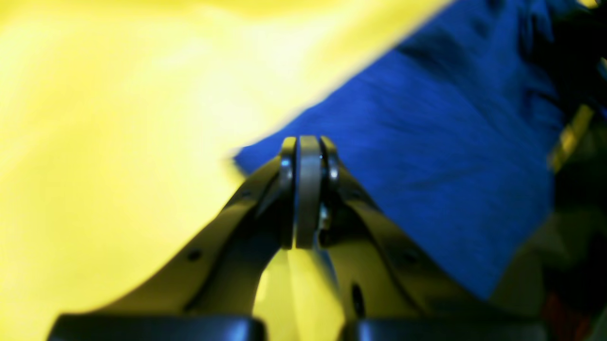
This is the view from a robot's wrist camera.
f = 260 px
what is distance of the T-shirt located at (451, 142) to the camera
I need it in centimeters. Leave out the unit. 22.7
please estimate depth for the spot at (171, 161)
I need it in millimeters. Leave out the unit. 172
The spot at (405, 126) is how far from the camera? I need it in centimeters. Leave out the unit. 21.8
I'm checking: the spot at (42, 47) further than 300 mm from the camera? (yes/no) no
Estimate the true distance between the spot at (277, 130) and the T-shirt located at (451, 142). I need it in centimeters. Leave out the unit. 15.3
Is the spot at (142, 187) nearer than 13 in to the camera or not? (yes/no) yes
